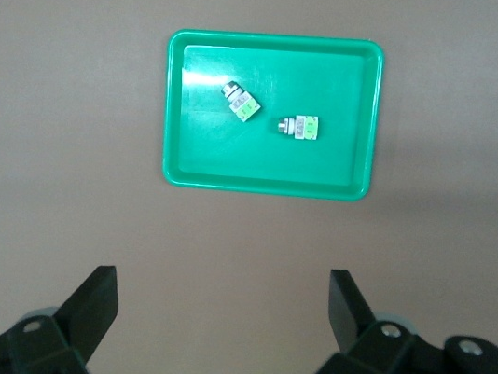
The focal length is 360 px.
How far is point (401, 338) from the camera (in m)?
0.101
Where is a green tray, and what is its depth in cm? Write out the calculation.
Location: (323, 77)
Opposite edges: (166, 109), (375, 121)
Span in the image = sqrt((375 - 166)^2 + (121 - 109)^2) = 209 px
True span ≈ 33.4 cm
Distance = focal length * true span / span in the image = 360 * 33.4 / 209 = 57.5 cm
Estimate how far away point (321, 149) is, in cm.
60.0
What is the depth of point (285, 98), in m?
0.593
